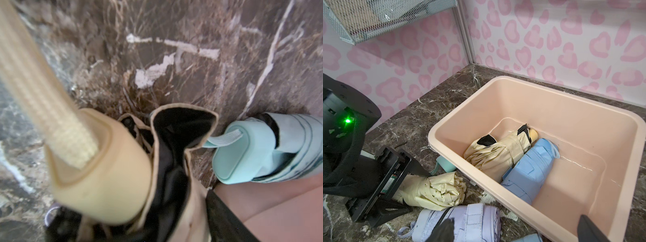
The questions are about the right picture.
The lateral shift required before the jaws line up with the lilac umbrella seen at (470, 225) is 6.9 centimeters to the left.
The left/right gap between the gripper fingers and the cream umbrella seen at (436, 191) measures 13.8 centimeters to the left.
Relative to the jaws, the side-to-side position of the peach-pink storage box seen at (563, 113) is 10.6 centimeters to the right.
